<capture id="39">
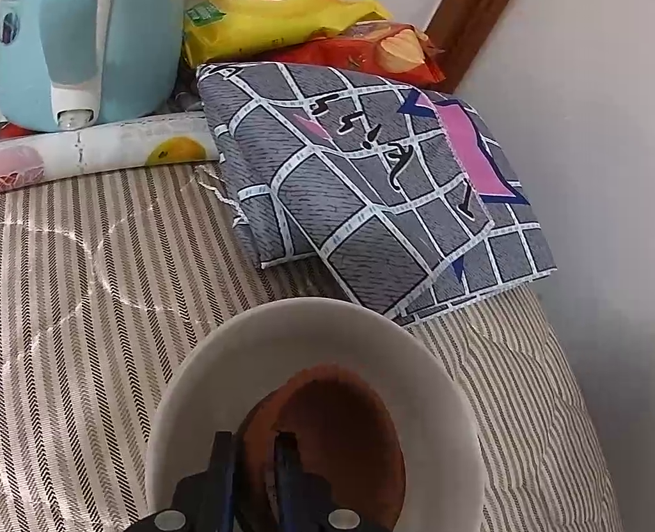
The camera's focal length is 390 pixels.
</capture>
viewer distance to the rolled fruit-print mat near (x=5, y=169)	166 millimeters.
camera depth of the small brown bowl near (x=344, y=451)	129 millimeters.
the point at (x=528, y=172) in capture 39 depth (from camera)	446 millimeters.
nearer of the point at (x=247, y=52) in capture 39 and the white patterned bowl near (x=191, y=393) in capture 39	The white patterned bowl near (x=191, y=393) in capture 39.
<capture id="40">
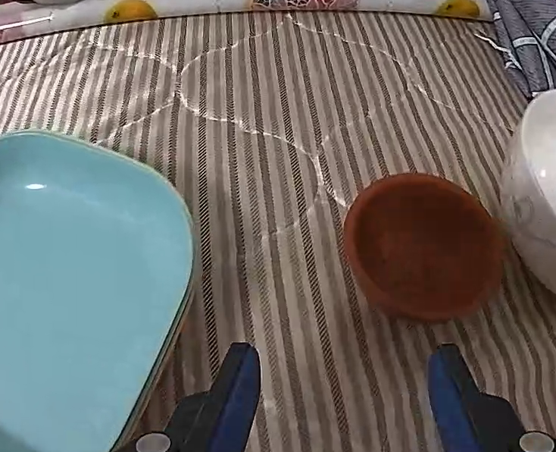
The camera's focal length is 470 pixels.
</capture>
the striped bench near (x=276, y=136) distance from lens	255 millimeters.
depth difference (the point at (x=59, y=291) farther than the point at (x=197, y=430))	103 millimeters.
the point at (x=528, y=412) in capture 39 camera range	246 millimeters.
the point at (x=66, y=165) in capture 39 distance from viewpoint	189 millimeters.
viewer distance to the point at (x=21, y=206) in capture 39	180 millimeters.
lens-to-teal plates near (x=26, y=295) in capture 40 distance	183 millimeters.
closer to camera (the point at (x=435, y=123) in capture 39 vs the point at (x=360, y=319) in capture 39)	The point at (x=360, y=319) in capture 39.
